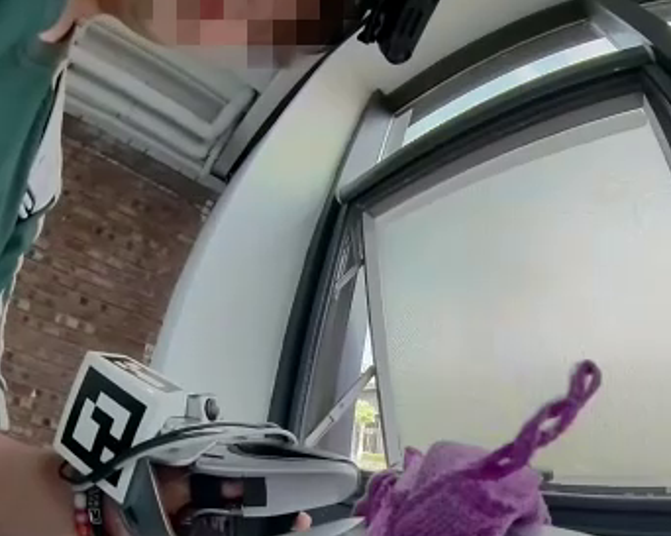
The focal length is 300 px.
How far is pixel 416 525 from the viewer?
60 mm

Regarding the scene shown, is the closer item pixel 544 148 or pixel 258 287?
pixel 544 148

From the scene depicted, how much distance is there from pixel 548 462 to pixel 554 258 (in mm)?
395

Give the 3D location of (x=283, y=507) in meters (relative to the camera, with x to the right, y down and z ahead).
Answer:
(-0.041, 0.134, 0.143)

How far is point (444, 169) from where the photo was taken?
0.713 metres

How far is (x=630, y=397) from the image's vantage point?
278 millimetres

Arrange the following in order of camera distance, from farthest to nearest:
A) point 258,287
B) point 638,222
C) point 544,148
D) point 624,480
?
point 258,287
point 544,148
point 638,222
point 624,480

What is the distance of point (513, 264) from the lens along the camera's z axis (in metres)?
0.544

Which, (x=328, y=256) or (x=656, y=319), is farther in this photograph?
(x=328, y=256)

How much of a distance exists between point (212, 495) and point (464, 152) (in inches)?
29.32

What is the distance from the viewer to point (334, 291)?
0.787 meters

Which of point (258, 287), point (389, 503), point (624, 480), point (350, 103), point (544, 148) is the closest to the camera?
point (389, 503)

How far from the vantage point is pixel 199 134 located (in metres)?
1.681

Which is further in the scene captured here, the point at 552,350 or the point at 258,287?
the point at 258,287

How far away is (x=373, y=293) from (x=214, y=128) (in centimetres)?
139.9

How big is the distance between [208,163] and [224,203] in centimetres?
118.1

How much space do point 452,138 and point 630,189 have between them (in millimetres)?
387

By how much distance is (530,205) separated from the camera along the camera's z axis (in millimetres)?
554

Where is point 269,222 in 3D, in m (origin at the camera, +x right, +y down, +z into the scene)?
(-0.169, -0.117, 0.823)

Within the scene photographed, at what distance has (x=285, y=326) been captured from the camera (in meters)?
0.751

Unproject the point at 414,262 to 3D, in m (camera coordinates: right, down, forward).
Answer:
(0.202, -0.021, 0.771)

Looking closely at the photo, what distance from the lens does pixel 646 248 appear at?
33.9 cm

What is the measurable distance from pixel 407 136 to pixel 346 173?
0.357 meters
